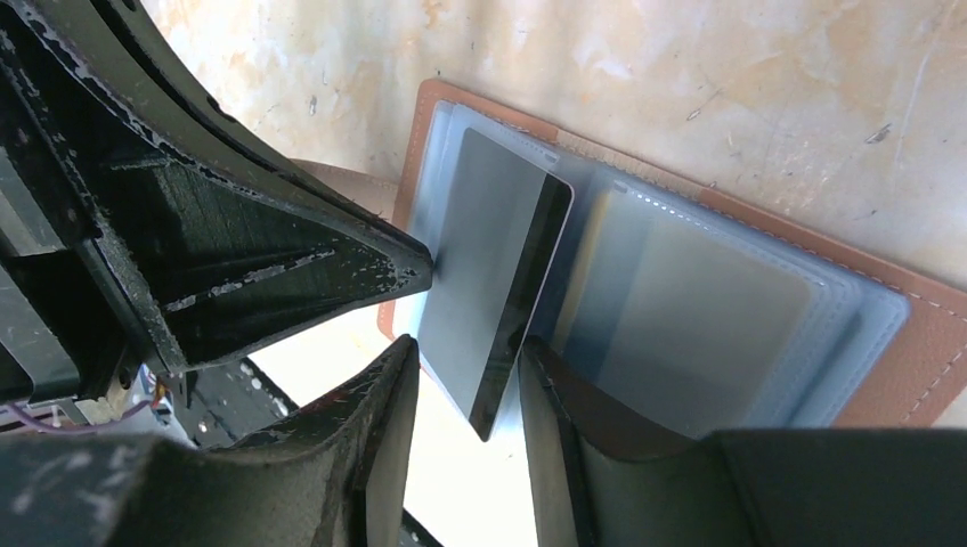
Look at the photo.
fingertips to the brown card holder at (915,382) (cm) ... 10.3
